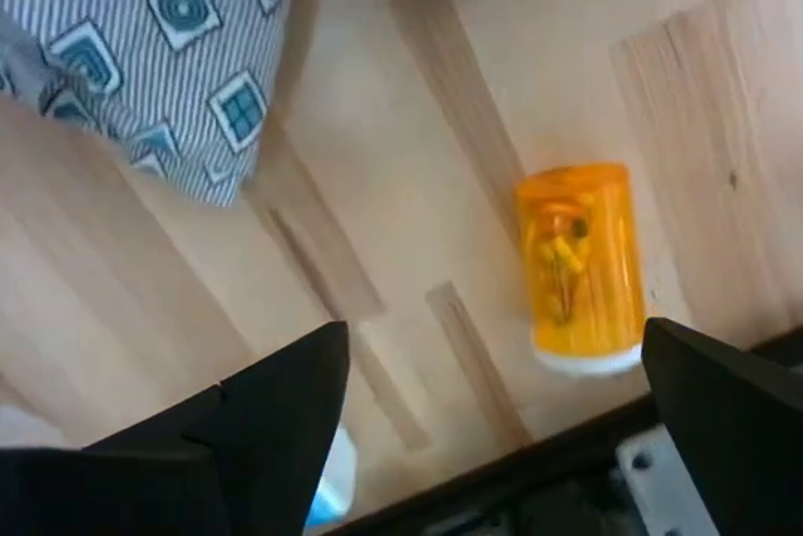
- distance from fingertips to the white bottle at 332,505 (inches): 4.9
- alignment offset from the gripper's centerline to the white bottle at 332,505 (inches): 2.4 to the left; 3.8 down
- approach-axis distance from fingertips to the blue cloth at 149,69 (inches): 1.8
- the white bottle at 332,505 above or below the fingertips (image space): below
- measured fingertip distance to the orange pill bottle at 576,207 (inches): 2.8
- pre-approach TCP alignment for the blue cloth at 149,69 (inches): 3.8 to the left; 2.4 up
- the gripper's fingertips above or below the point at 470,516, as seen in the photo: above
